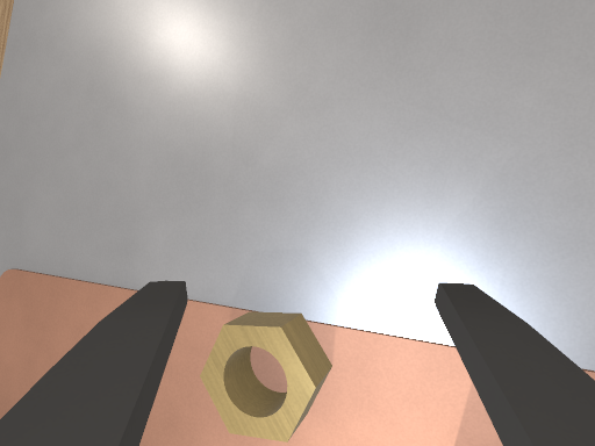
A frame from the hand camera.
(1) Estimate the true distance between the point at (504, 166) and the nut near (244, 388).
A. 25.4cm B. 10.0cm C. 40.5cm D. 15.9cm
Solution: B
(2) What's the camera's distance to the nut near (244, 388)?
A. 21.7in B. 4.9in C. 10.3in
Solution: B
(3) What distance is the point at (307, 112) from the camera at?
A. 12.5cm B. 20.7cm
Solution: A
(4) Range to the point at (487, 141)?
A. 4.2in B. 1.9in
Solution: A
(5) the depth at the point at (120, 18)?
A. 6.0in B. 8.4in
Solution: A
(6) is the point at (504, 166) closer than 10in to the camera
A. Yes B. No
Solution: A
